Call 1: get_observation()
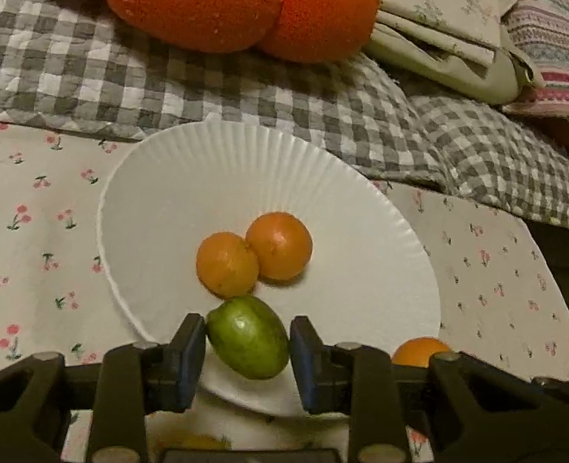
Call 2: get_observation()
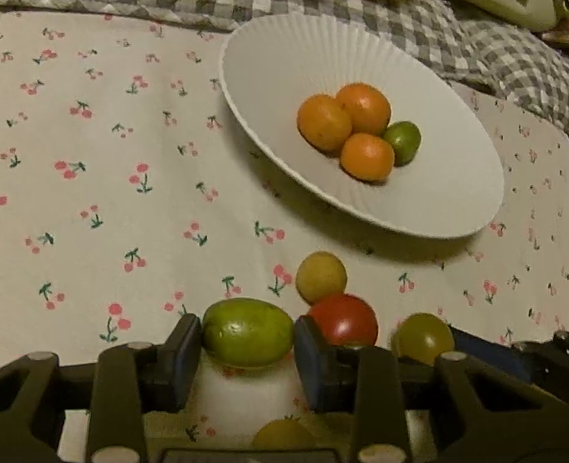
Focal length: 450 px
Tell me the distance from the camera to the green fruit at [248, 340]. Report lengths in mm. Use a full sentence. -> The green fruit at [248, 340] lies at roughly 157 millimetres from the camera.
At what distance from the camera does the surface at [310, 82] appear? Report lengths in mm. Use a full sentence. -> In this image, the depth of the surface at [310, 82] is roughly 325 millimetres.
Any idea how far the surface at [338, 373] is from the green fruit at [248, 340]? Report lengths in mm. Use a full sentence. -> In the real scene, the surface at [338, 373] and the green fruit at [248, 340] are separated by 54 millimetres, point to point.
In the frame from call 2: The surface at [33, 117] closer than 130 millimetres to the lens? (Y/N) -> N.
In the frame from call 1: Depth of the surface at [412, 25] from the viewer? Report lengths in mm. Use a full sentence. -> Looking through the camera, the surface at [412, 25] is about 528 millimetres away.
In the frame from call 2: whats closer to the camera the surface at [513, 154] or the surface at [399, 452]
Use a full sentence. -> Looking at the surface at [513, 154] and the surface at [399, 452], the camera sits closer to the surface at [399, 452].
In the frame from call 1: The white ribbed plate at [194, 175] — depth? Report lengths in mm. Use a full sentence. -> The camera is separated from the white ribbed plate at [194, 175] by 287 millimetres.
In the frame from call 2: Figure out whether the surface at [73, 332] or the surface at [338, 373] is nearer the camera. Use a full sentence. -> The surface at [338, 373] and the surface at [73, 332] differ in depth, and the closer of them is the surface at [338, 373].
